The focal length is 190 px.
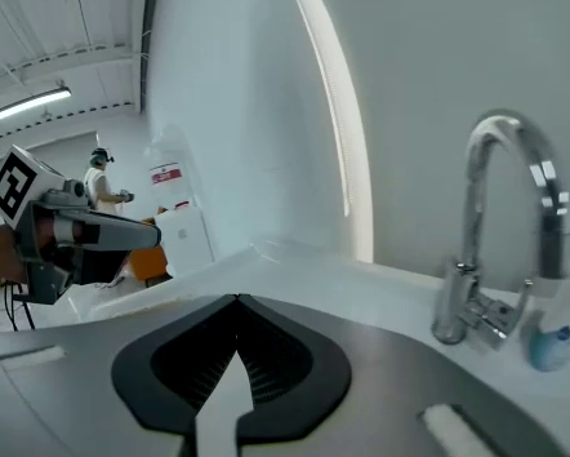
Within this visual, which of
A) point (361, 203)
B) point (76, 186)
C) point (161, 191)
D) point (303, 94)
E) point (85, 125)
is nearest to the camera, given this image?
point (76, 186)

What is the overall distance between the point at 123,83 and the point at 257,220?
3483 millimetres

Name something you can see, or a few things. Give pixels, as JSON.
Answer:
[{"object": "chrome faucet", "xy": [506, 226]}]

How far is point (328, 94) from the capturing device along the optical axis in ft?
1.271

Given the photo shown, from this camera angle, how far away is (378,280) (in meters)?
0.328

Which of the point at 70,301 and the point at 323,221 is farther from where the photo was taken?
the point at 70,301

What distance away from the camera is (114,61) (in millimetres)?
1211

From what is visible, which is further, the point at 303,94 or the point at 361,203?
the point at 361,203

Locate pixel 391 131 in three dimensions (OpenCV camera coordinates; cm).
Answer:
(23.7, -19.8, 37.6)

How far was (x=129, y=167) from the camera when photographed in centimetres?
299.1

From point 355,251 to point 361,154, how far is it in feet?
0.792

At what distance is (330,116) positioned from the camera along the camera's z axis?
0.401 meters

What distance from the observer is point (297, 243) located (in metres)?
0.507

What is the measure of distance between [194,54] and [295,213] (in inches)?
32.83

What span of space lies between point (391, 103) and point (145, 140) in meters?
4.355

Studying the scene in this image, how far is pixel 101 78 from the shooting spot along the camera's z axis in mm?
1465

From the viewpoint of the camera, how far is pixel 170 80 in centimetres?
93.0

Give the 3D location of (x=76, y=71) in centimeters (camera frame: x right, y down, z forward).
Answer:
(-253.4, -194.2, 106.1)
